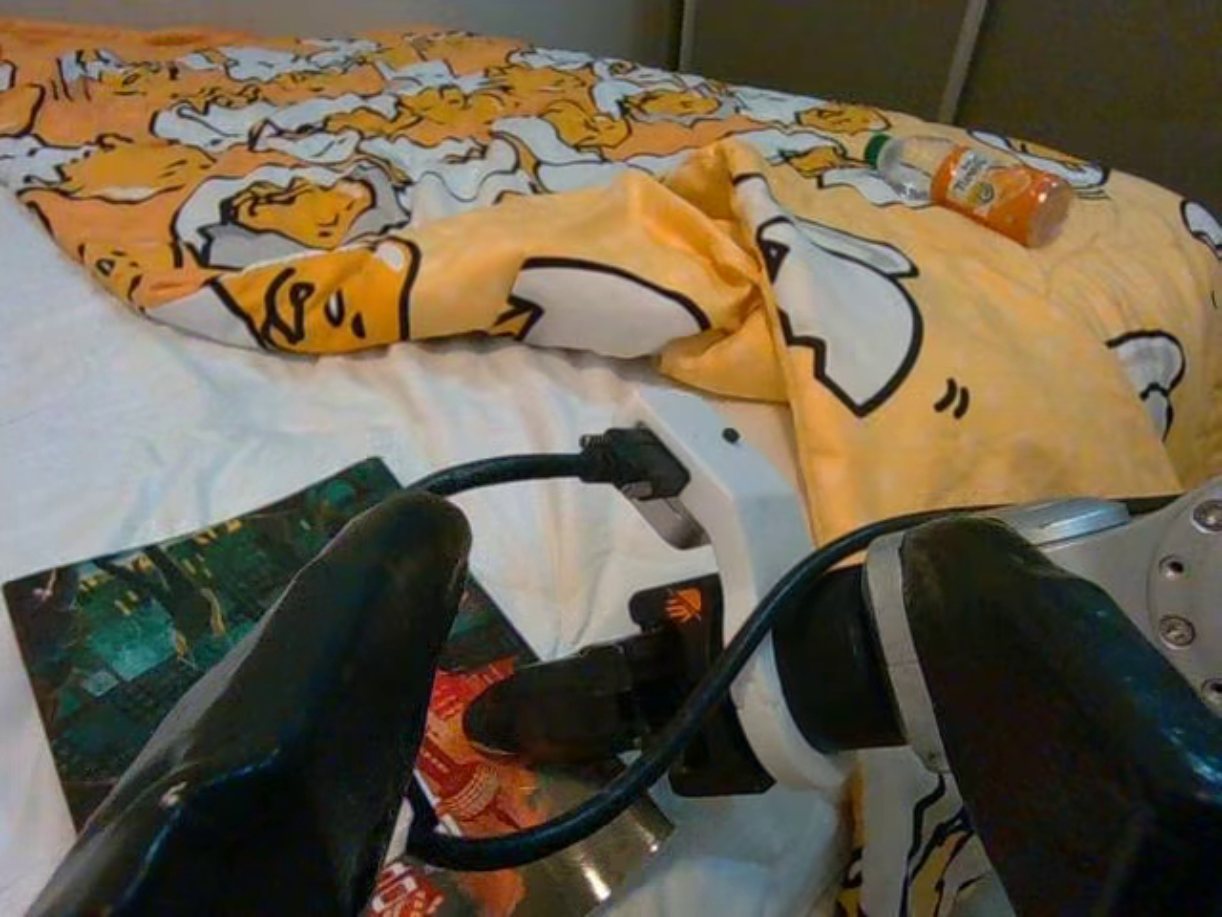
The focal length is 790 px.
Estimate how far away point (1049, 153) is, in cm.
80.5
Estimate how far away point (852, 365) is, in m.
0.37
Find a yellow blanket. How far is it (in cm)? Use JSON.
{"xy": [273, 191], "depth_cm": 60.4}
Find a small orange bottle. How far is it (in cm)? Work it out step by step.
Pixel: (1007, 195)
Opposite edges: (955, 209), (978, 150)
Span in the image = sqrt((978 - 955)**2 + (209 - 150)**2) = 63 px
True span ~ 5.0 cm
Depth = focal length * true span / span in the image = 790 * 5.0 / 63 = 62.7 cm
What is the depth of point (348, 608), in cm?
7.1
